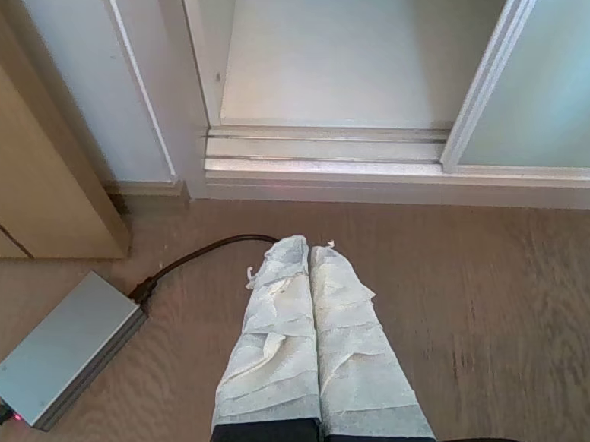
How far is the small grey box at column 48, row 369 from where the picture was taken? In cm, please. It's 67.7 centimeters away.
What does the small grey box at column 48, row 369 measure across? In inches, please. Around 4.3 inches, I'd say.
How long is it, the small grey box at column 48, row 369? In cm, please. My estimate is 20.8 centimeters.
